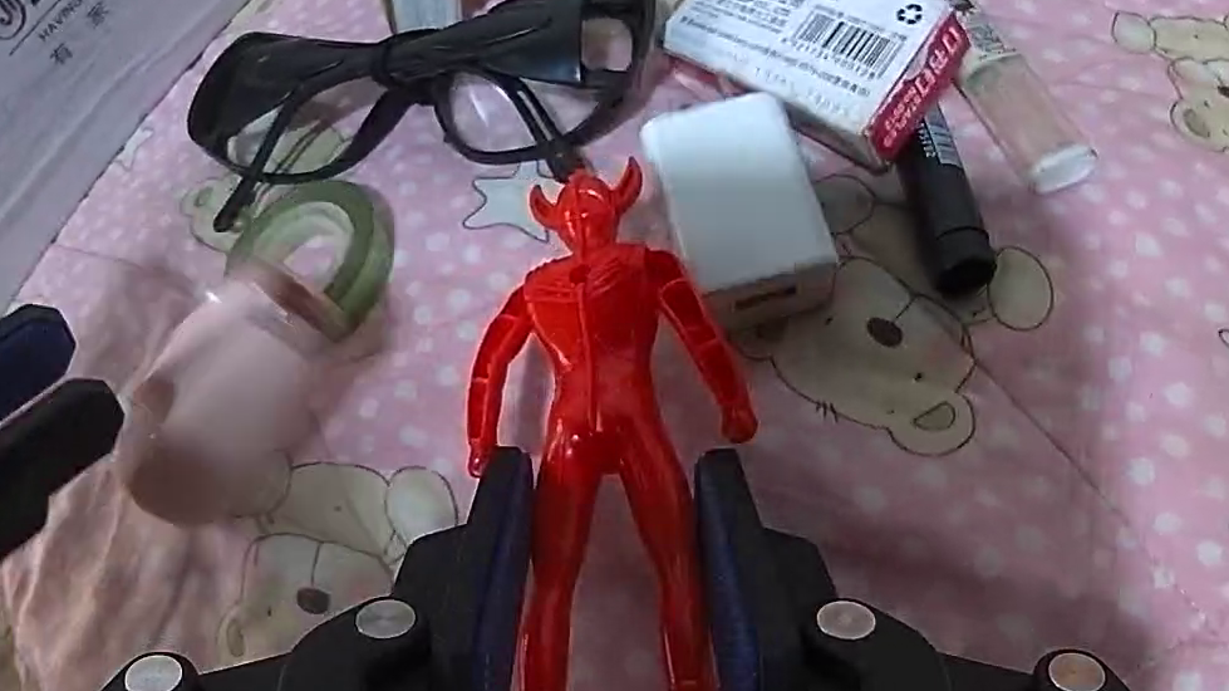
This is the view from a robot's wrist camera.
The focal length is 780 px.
If a robot that mixes up left and right were told to grab the one on the left in this view, which of the green tape roll or the white charger would it grab?
Answer:
the white charger
Which way should the green tape roll slide to get closer to the centre of the photo, left or right?
Answer:
right
